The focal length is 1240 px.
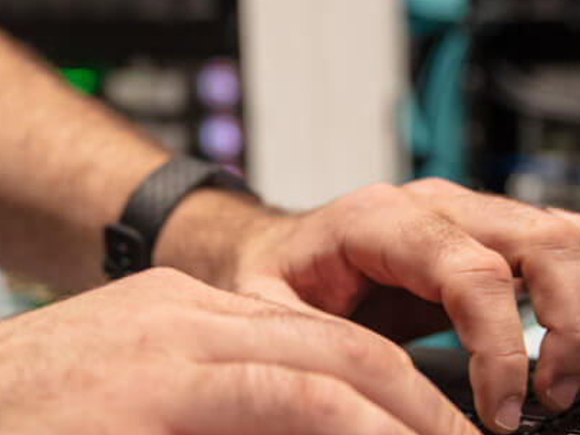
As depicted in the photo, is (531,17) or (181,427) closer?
(181,427)

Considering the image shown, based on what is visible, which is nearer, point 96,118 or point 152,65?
point 96,118

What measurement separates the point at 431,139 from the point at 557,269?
0.67 meters

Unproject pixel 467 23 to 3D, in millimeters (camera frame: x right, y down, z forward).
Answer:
(173, -189, 1247)

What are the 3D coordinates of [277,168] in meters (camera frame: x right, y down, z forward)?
(-0.01, -0.05, 1.32)

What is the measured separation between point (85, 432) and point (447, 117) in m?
0.89

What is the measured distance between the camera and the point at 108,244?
798mm

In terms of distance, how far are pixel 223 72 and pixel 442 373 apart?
2.80ft

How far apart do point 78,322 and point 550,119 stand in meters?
0.87

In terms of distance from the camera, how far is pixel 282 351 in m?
0.44

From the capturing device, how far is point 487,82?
1.29 m

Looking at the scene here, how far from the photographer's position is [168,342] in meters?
0.44

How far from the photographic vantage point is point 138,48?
4.93ft

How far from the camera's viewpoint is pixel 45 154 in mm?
838

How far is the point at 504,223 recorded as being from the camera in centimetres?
64

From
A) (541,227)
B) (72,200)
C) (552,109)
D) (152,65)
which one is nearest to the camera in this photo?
(541,227)

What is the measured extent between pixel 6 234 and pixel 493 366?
1.36 ft

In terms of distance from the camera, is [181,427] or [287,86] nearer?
[181,427]

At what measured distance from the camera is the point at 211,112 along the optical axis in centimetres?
145

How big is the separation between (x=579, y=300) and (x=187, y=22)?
93 centimetres

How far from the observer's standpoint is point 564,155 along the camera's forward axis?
1251 millimetres

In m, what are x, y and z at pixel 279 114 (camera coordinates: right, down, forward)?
(-0.01, -0.11, 1.31)

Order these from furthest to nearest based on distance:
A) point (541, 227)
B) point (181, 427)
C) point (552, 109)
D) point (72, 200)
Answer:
point (552, 109)
point (72, 200)
point (541, 227)
point (181, 427)
